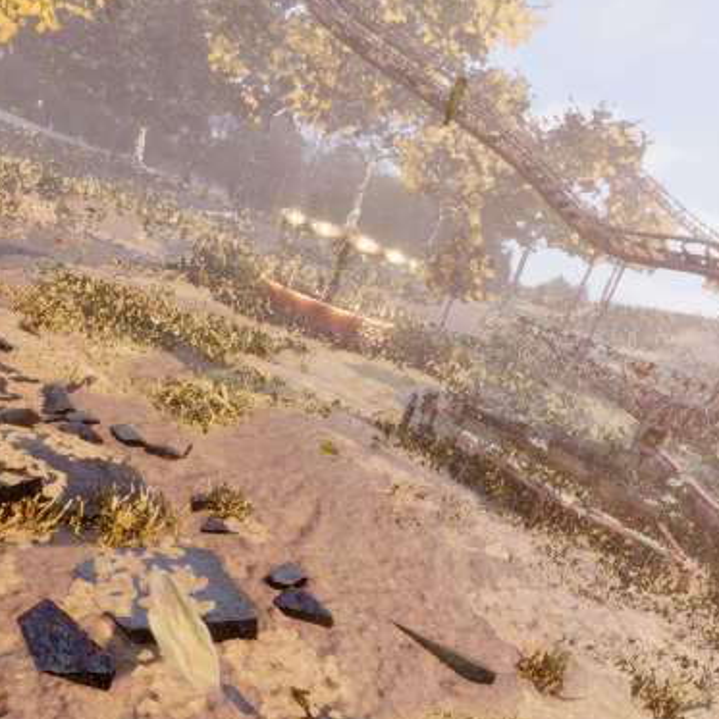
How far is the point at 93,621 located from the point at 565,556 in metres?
8.77

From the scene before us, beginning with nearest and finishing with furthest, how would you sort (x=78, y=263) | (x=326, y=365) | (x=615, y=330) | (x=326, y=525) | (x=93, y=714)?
(x=93, y=714) → (x=326, y=525) → (x=326, y=365) → (x=78, y=263) → (x=615, y=330)

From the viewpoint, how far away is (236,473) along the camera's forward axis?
1059 centimetres

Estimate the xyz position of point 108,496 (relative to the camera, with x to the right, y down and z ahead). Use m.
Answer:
(-3.12, 1.74, 7.57)

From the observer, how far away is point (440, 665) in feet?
23.3

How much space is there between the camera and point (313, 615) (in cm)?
698

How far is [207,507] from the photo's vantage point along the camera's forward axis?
8792 mm

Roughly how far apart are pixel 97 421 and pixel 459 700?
24.0 ft

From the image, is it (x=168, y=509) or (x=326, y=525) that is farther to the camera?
(x=326, y=525)

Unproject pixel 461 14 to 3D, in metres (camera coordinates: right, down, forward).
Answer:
(9.44, -31.26, 60.53)

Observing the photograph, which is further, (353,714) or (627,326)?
(627,326)

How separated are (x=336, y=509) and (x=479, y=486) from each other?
195 inches

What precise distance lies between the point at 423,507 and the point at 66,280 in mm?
13799

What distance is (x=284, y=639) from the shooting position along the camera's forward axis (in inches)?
255

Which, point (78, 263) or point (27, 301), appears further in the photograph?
point (78, 263)

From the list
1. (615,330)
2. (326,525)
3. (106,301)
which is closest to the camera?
(326,525)

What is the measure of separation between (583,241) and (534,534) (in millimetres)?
53562

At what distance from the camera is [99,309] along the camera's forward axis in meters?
17.5

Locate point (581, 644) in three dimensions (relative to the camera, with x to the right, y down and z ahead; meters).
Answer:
(3.25, 4.21, 8.62)

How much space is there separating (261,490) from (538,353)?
135ft

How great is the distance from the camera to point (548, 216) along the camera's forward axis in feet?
194

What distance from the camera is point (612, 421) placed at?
36.1 metres

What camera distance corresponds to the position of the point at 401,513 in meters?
10.6
